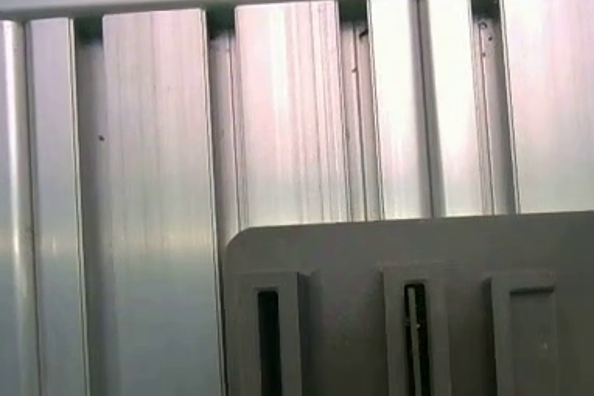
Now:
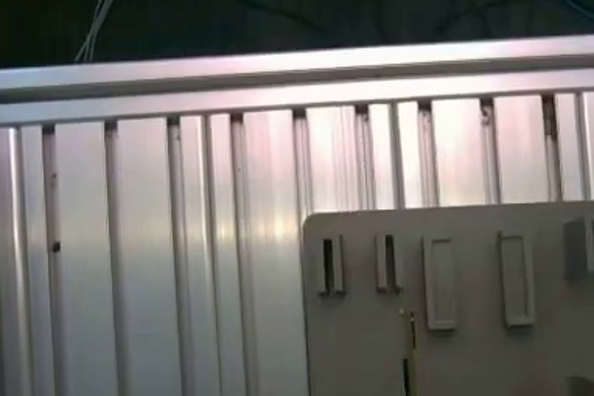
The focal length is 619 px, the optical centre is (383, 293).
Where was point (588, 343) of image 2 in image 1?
out of view
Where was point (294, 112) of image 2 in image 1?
[211, 15]
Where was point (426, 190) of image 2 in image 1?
[489, 177]
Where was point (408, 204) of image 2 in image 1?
[450, 206]
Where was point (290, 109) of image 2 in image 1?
[201, 9]
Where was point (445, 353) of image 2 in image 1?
out of view
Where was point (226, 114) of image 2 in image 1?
[66, 19]
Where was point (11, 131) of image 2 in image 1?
out of view
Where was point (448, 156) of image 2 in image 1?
[534, 106]
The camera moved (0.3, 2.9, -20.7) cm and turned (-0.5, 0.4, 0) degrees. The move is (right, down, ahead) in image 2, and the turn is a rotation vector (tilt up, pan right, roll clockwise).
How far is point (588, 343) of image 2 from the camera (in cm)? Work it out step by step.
Match in image 1: out of view, so can't triangulate
Estimated depth ≈ 37.9 cm
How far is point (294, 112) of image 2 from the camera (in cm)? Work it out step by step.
Match in image 1: (211, 15)
Lens distortion: small
With the camera's turn undone = (211, 15) rotated by (0.5, -0.4, 0) degrees = (206, 8)
Parallax in y = 8 - 112 = -104 px
Pixels from centre = 8 - 293 = -285 px
Depth = (focal length × move down - pixels from centre × move ahead) / parallax = (619 × 2.9 - (-285) × (-20.7)) / (-104) = (1795.1 - 5899.5) / (-104) = -4104.4 / (-104) = 39.5 cm
